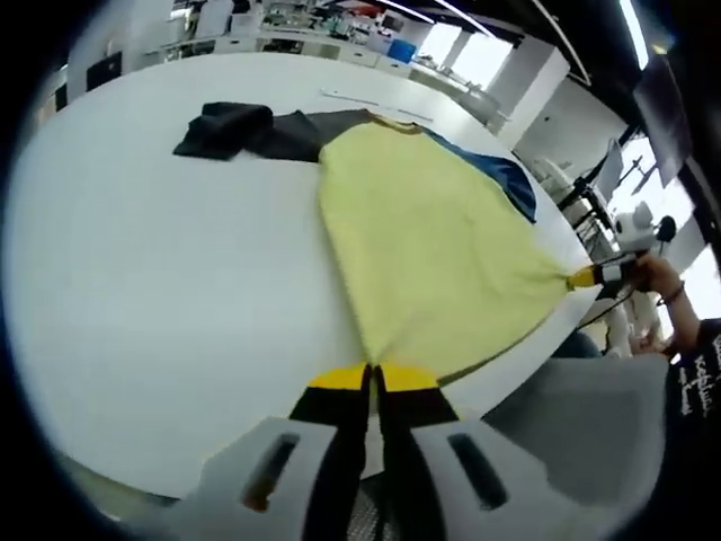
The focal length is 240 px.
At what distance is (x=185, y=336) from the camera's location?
0.115 m

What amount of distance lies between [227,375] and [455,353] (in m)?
0.168

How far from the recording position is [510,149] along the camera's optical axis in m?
3.744

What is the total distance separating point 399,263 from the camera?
20.6 centimetres

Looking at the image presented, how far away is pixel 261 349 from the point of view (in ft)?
0.435

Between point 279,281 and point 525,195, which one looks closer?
point 279,281

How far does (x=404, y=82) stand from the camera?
79.4 centimetres

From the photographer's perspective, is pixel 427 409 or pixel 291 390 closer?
pixel 427 409

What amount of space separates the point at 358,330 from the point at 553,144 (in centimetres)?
537.5

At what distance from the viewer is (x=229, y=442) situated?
0.092 m

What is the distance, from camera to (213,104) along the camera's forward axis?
0.674 ft

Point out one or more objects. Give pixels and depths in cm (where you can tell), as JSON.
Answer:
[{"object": "collar", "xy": [409, 129], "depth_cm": 40.0}, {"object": "large white table", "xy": [147, 304]}]

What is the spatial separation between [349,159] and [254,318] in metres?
0.211

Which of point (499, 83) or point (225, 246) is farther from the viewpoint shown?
point (499, 83)

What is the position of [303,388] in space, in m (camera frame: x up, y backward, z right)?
(-0.076, -0.129, -0.042)

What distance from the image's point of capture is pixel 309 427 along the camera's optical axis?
6.0cm

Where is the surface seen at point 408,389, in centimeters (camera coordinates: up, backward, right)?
(-5.1, -8.7, 1.5)

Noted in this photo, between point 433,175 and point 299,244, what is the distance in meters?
0.230
